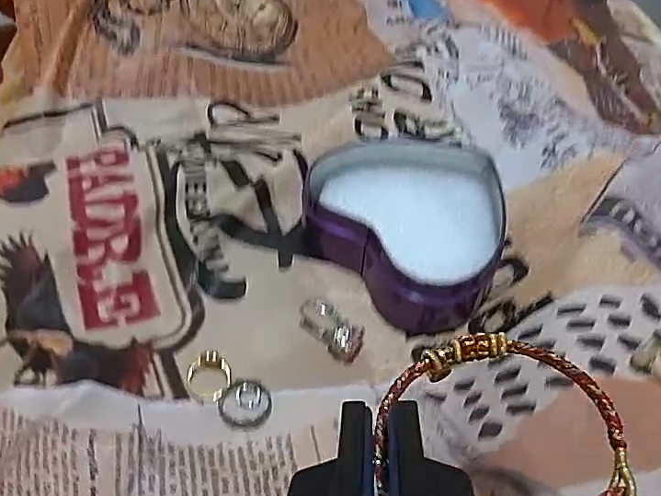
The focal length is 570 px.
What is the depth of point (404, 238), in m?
0.26
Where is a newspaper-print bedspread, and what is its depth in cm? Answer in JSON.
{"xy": [185, 64], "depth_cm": 44.7}
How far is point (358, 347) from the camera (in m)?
0.25
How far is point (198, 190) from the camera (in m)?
0.28
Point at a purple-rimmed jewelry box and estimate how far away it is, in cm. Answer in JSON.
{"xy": [415, 305], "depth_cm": 24.8}
